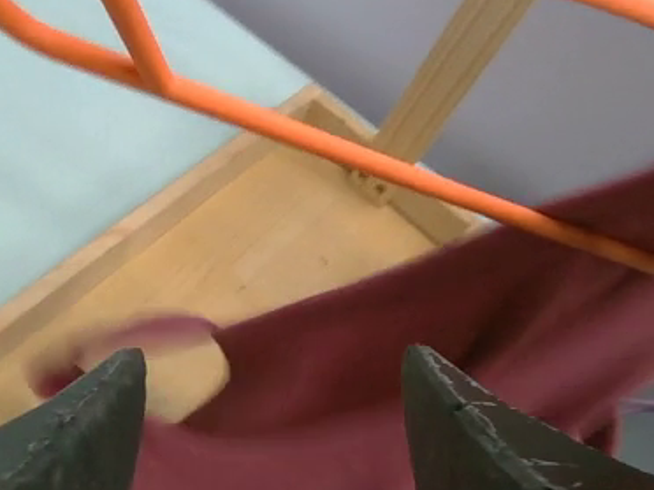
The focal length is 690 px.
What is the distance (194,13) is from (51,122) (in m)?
0.250

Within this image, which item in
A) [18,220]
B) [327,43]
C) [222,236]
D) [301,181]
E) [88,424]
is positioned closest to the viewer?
[88,424]

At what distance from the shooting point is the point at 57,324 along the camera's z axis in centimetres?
53.7

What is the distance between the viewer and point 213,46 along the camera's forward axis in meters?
0.791

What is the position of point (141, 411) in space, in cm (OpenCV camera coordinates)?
(-4.0, 3.6, 14.4)

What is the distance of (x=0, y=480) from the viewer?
76 mm

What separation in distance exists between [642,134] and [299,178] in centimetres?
34.5

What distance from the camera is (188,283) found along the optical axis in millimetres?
609

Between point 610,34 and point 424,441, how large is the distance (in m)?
0.635

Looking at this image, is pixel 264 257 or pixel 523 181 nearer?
pixel 264 257

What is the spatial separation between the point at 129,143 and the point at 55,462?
2.013ft

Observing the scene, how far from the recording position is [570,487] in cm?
7.5

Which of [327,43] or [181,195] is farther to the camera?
[327,43]

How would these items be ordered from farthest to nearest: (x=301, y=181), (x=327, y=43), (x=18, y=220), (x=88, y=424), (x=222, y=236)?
(x=327, y=43), (x=301, y=181), (x=222, y=236), (x=18, y=220), (x=88, y=424)

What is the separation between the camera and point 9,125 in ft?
2.052

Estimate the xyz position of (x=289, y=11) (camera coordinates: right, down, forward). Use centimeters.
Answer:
(-4.6, -27.6, 82.5)

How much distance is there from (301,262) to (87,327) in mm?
216

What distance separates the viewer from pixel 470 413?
105mm

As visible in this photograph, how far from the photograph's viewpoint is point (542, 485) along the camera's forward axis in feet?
0.250

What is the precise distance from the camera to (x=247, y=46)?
2.668ft

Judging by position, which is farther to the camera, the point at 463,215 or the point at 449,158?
the point at 449,158

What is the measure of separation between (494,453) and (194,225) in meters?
0.578

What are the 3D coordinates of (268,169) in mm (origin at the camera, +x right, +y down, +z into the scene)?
(-62, -78, 720)
